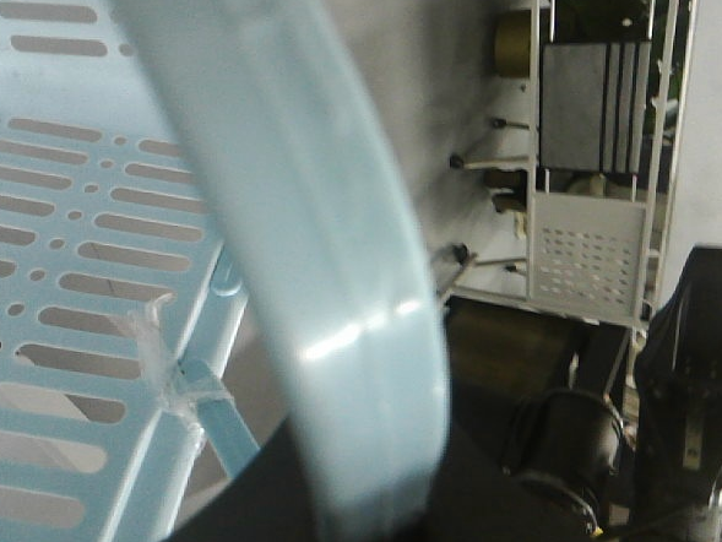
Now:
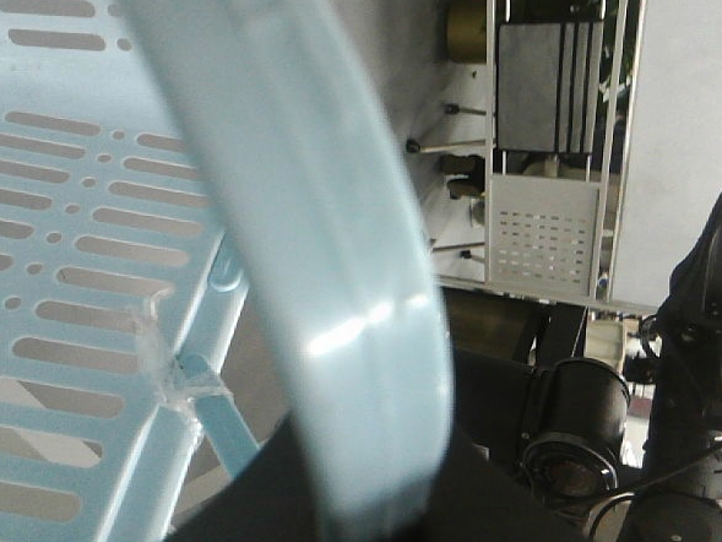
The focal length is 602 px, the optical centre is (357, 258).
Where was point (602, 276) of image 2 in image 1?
[647, 296]
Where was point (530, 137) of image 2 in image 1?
[574, 156]
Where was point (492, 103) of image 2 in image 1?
[535, 121]
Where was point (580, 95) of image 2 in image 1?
[626, 114]
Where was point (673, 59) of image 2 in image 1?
out of view
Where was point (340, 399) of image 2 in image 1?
moved
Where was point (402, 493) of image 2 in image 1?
moved
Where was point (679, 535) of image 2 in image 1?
out of view
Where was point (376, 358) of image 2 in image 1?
moved
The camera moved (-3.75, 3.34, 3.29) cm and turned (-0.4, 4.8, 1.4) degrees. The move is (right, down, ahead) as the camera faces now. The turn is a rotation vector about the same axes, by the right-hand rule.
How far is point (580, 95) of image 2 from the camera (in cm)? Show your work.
In image 1: (626, 114)
Lens distortion: small
Corrected for the turn = (626, 114) rotated by (0.4, -4.8, -1.4) degrees = (564, 109)
Parallax in x = 564 - 580 = -16 px
Pixels from centre = 564 - 357 = 207 px
Depth = (focal length * move right - pixels from centre * move ahead) / parallax = (602 * (-3.75) - 207 * 3.29) / (-16) = (-2257.5 - 681.03) / (-16) = -2938.53 / (-16) = 183.7 cm
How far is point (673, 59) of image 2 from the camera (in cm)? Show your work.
In image 1: out of view, so can't triangulate
Estimated depth ~ 167.0 cm
